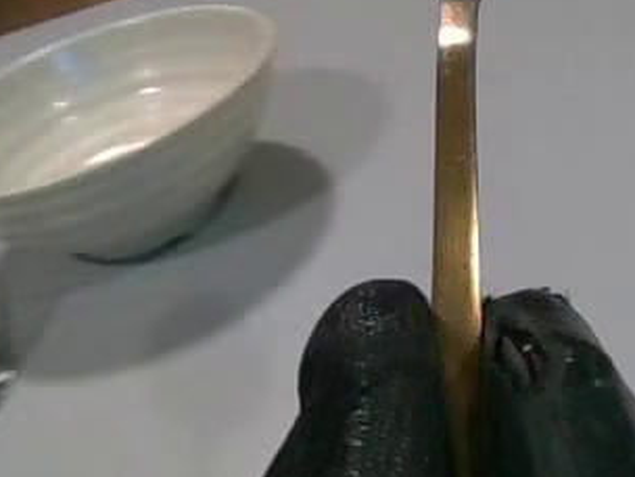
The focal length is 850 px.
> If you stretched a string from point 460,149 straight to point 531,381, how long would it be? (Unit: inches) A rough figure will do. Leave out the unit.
2
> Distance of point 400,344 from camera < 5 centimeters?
no
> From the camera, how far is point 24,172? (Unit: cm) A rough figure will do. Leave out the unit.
39
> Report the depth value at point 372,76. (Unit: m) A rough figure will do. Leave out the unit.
0.44
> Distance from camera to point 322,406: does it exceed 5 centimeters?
yes
